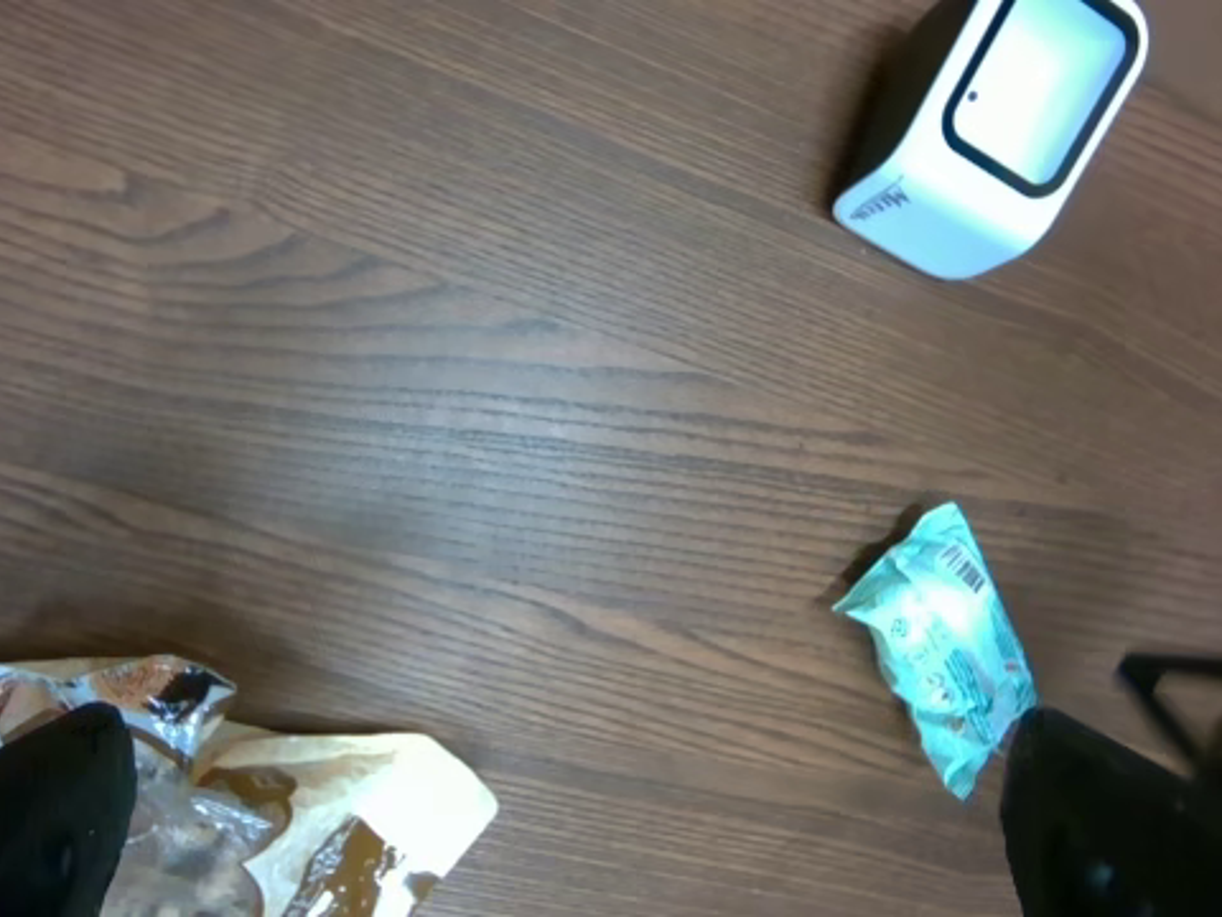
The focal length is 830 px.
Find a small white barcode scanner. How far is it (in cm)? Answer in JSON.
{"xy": [1009, 67], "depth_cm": 36.2}
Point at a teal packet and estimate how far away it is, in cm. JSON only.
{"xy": [925, 602], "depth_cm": 40.2}
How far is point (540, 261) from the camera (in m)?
0.379
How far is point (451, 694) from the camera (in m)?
0.363
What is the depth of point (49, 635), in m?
0.318
